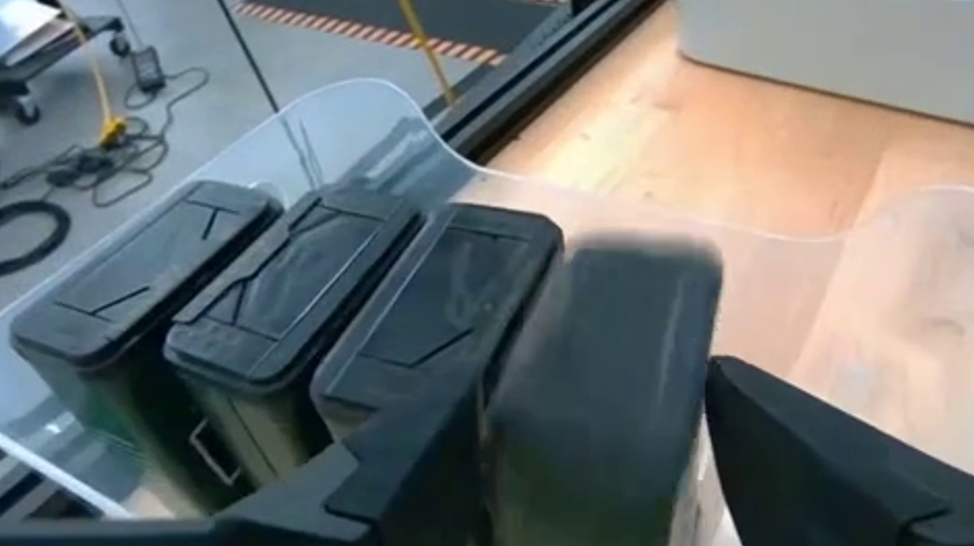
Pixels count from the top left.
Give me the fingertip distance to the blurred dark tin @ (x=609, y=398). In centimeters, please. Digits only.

1.1

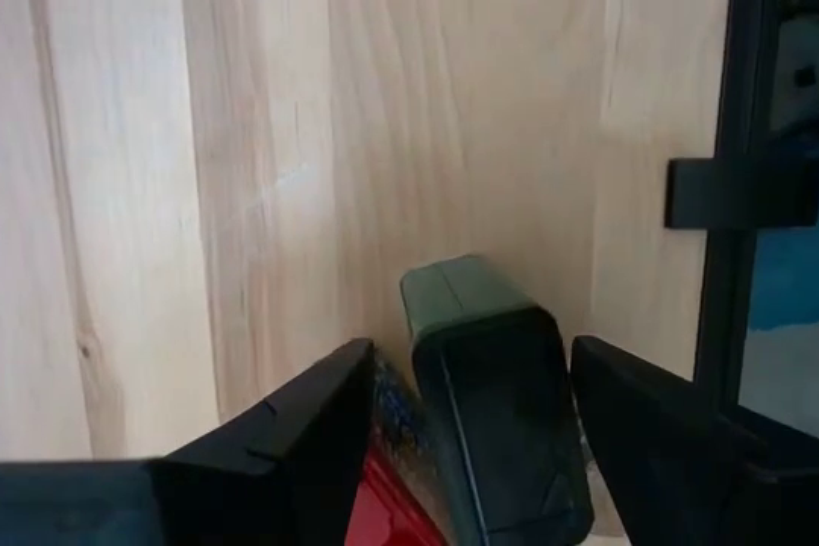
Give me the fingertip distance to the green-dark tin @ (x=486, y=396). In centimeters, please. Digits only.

1.2

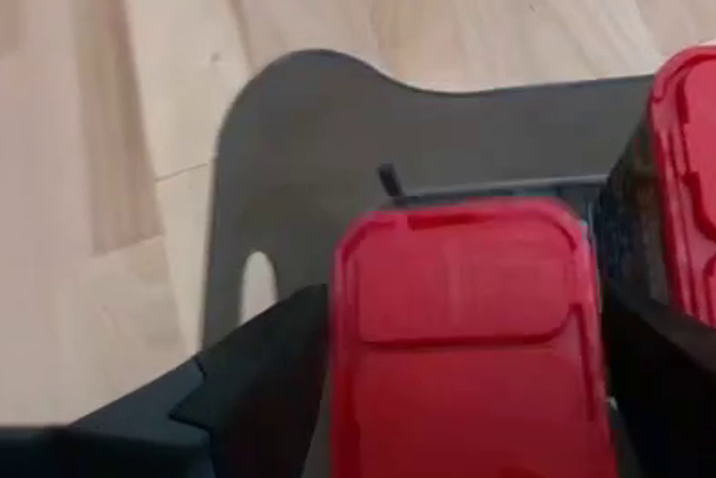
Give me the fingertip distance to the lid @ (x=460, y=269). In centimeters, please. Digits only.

1.3

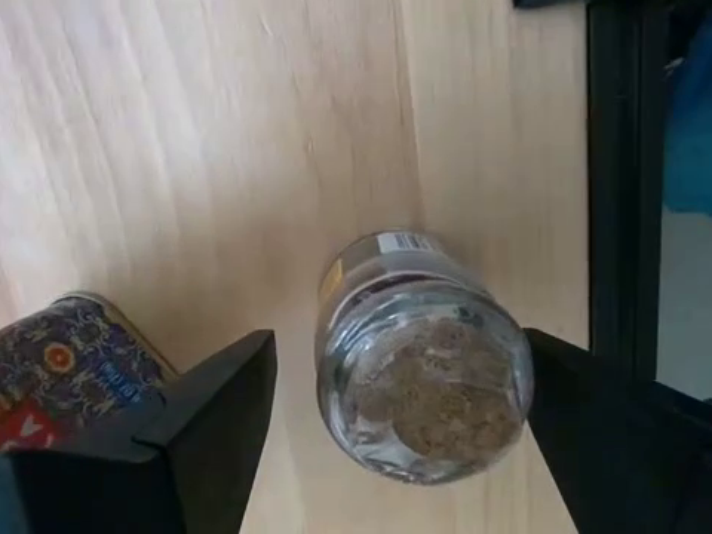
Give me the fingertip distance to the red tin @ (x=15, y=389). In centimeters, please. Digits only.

7.8

